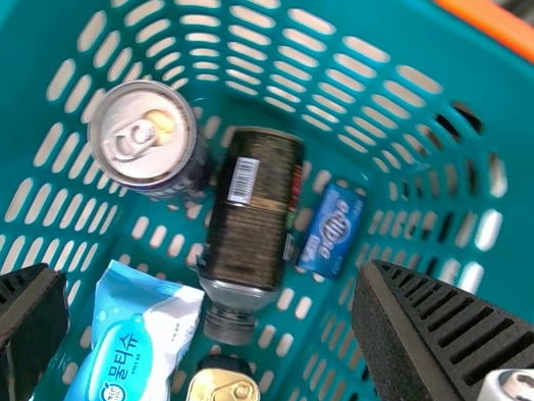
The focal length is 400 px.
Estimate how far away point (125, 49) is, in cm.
23.7
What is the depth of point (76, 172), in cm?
25.1
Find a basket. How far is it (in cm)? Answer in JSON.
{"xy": [14, 97], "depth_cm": 17.5}
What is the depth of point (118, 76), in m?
0.243
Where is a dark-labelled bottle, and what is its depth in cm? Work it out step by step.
Location: (248, 219)
Opposite edges: (224, 344), (271, 129)
Size in the image = sqrt((271 - 224)^2 + (344 - 129)^2) = 220 px
Actual size: about 16.5 cm
Distance from the camera = focal length * actual size / size in the image = 400 * 16.5 / 220 = 30.0 cm
